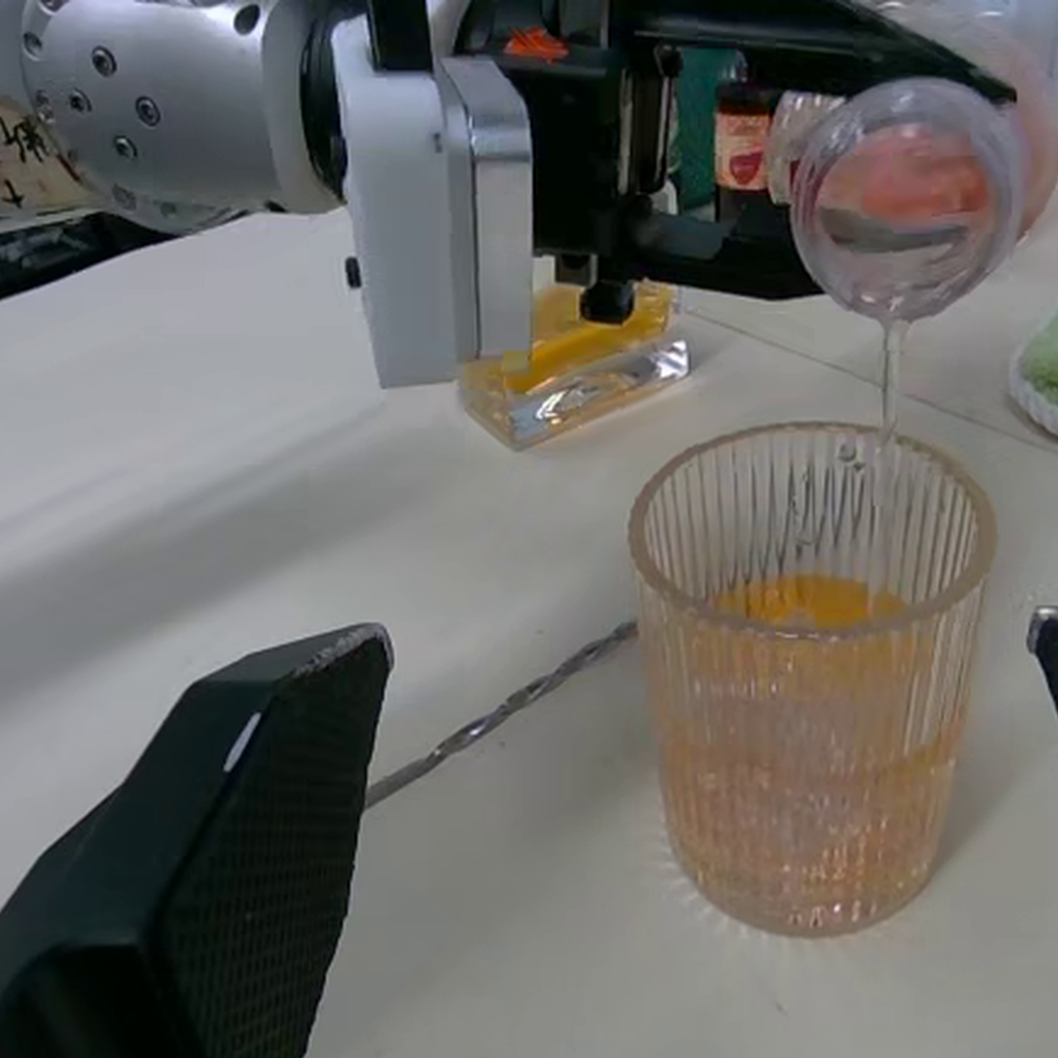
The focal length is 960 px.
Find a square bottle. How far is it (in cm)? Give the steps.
Pixel: (567, 358)
Endpoints: (463, 402), (673, 307)
Size in pixels = sqrt((673 - 463)^2 + (402 - 307)^2) = 230 px
True size ≈ 9.6 cm
Depth = focal length * true size / size in pixels = 960 * 9.6 / 230 = 40.1 cm
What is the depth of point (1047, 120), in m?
0.19
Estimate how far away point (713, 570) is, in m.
0.21
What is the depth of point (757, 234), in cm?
22.1
